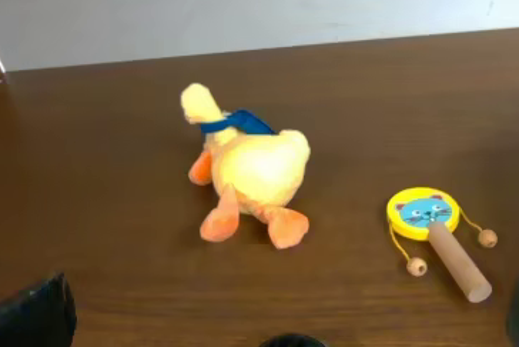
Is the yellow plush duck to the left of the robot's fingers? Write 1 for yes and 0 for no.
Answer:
1
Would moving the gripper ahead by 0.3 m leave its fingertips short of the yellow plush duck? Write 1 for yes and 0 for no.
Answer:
0
